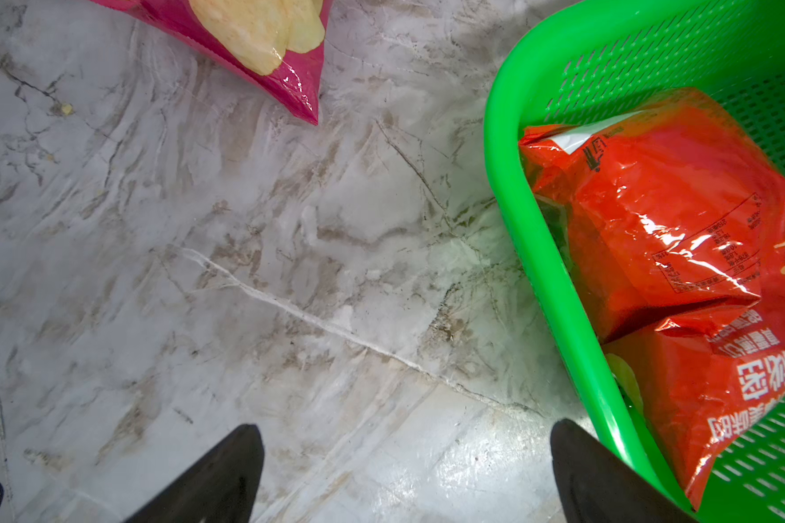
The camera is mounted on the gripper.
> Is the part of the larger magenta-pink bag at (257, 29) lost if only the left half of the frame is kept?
No.
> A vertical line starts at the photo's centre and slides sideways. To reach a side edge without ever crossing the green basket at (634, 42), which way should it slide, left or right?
Left.
